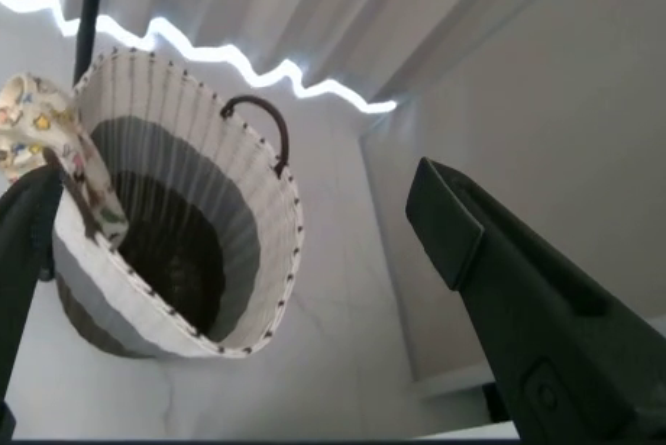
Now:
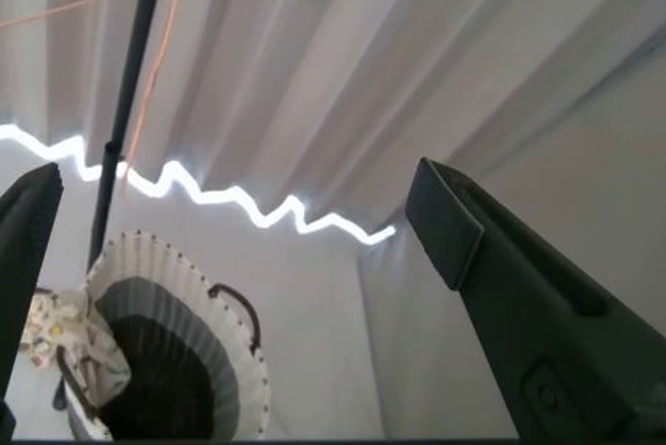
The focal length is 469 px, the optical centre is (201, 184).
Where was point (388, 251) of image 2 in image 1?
[394, 125]
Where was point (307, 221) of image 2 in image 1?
[305, 84]
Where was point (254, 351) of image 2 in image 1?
[280, 173]
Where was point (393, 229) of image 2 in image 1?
[395, 103]
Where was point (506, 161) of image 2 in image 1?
out of view
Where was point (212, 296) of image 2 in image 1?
[226, 116]
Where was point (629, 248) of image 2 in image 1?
out of view
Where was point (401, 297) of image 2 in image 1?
[411, 167]
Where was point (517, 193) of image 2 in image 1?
[550, 28]
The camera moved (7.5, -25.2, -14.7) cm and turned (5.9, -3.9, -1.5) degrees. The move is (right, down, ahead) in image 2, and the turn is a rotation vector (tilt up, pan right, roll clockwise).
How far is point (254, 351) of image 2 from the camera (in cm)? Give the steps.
In image 1: (280, 173)
Lens distortion: small
Without the rotation = (280, 173) rotated by (-5.9, 3.9, 1.5) degrees = (313, 224)
Disparity in y = 224 - 351 = -127 px
Pixels from centre = 224 - 184 = 40 px
Depth = (focal length × move down - pixels from centre × move ahead) / disparity = (469 × (-25.2) - 40 × (-14.7)) / (-127) = (-11818.8 - (-588)) / (-127) = -11230.8 / (-127) = 88.4 cm
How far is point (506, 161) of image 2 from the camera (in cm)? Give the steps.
In image 1: out of view, so can't triangulate
Depth by eye ≈ 123.6 cm
